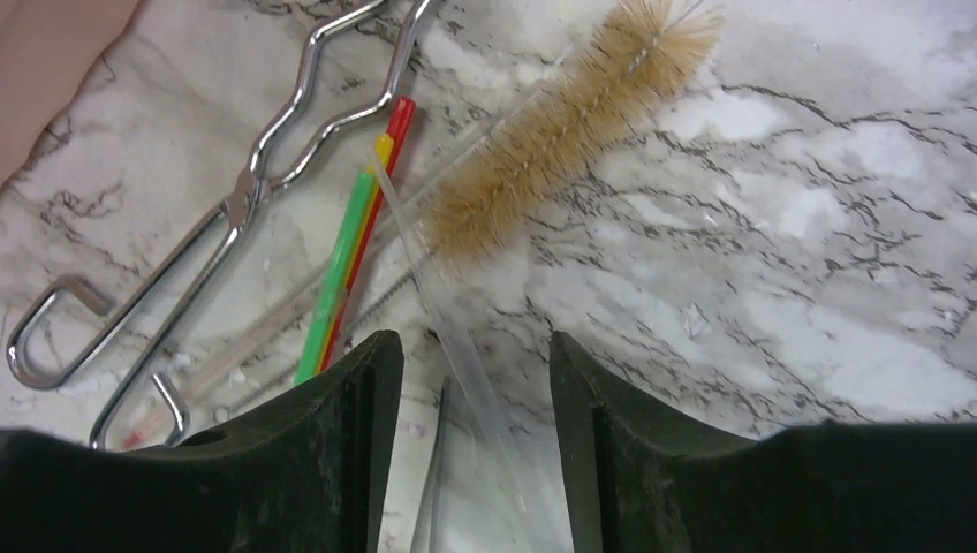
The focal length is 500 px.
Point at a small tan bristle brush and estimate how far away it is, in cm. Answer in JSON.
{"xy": [642, 57], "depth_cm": 14.4}
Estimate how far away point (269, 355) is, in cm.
17.7
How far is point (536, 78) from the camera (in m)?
0.149
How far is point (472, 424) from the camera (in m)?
0.173
